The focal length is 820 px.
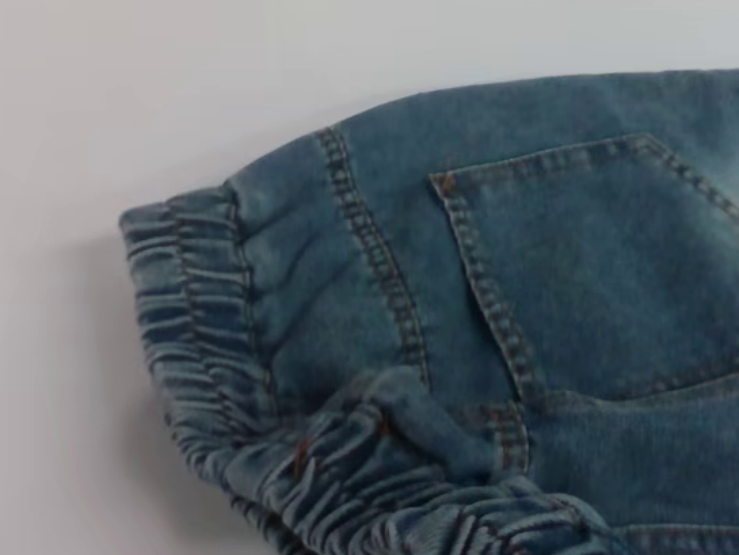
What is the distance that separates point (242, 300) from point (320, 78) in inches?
5.03

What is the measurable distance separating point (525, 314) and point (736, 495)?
10.0 cm

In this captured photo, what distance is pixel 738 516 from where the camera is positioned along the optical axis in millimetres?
294

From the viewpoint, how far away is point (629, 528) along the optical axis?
11.41 inches

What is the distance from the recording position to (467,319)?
0.33 m

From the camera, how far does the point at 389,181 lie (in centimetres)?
34.8

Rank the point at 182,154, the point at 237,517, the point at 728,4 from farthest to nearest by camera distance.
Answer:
1. the point at 728,4
2. the point at 182,154
3. the point at 237,517

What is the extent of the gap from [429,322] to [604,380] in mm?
72

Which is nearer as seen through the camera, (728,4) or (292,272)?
(292,272)

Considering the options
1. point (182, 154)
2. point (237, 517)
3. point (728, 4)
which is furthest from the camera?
point (728, 4)

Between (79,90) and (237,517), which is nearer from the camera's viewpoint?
(237,517)

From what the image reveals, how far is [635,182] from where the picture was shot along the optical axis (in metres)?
0.37

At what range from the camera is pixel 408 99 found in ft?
1.21

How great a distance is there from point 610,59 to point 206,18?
0.653 feet

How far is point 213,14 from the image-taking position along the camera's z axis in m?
0.39

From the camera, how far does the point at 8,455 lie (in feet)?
0.93

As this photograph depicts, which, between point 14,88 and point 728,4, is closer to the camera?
point 14,88

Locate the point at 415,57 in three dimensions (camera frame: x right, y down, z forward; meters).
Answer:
(0.022, -0.106, 0.399)

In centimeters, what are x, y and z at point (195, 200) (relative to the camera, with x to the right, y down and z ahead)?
(-6.6, -2.9, 31.6)

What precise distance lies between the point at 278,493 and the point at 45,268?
0.13 meters

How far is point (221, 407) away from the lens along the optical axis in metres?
0.29

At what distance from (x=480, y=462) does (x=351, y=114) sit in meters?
0.17

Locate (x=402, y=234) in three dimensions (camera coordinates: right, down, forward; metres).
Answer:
(0.013, -0.018, 0.337)
